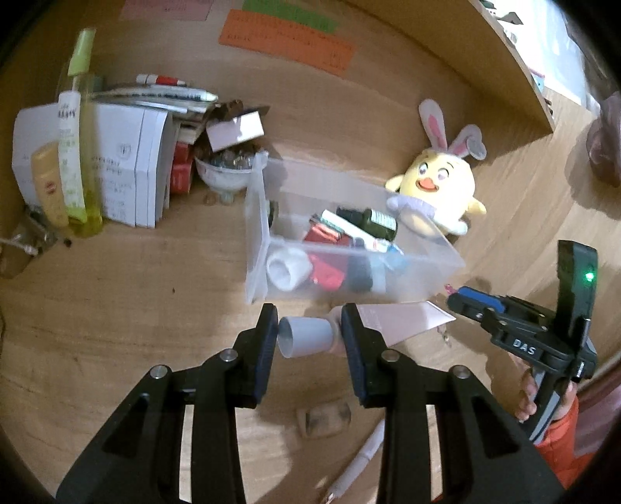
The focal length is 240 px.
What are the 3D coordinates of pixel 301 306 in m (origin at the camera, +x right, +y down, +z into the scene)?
(-0.009, 0.054, 0.228)

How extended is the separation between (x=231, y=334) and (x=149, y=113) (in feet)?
0.686

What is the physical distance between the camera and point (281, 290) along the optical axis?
21.3 centimetres

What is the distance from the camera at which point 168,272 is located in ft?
0.652

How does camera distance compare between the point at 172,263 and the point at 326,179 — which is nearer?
the point at 172,263

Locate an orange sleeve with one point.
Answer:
(559, 438)

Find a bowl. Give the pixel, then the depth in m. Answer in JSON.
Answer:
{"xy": [225, 178], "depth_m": 0.282}

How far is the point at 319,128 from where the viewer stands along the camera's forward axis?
1.222 ft

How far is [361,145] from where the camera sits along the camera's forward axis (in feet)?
1.368

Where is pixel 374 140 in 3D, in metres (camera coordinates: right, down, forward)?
(0.125, -0.215, 0.415)

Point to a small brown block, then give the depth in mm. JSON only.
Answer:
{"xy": [324, 416], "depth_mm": 141}

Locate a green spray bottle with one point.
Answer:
(75, 155)

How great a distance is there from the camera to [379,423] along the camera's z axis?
151mm

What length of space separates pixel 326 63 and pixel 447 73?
26.7cm

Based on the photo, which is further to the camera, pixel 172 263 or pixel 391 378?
pixel 172 263

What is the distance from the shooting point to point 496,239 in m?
0.367

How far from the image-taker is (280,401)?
0.496 ft

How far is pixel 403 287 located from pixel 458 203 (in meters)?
0.237

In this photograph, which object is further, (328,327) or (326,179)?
(326,179)

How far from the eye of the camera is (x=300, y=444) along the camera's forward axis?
0.421 ft

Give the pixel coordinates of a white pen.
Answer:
[361,461]

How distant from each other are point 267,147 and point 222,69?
0.512 ft

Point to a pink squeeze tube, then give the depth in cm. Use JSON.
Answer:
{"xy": [396, 321], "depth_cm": 13.9}
